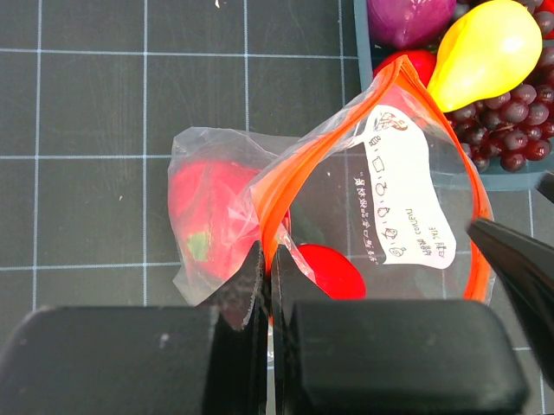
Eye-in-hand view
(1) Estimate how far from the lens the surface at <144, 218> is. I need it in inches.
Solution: 13.3 in
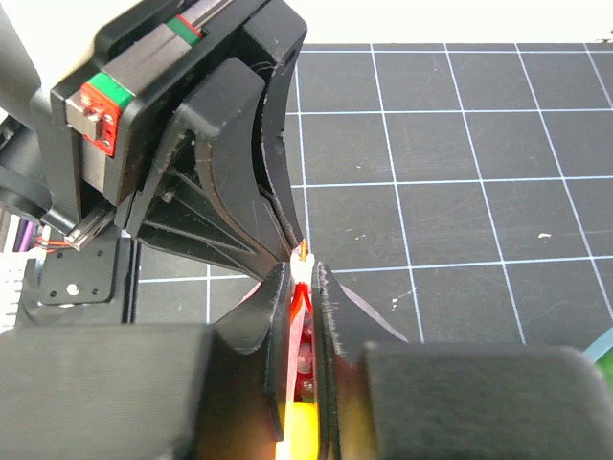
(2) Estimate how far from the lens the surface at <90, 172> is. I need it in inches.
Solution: 3.9 in
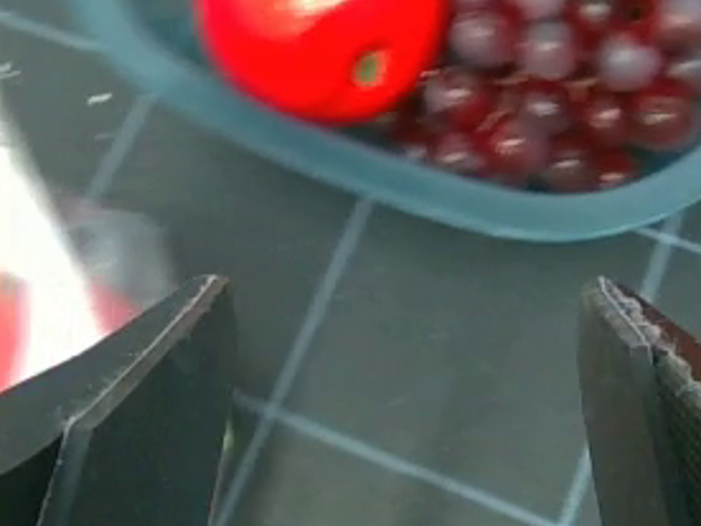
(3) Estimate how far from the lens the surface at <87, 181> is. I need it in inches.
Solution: 15.8 in
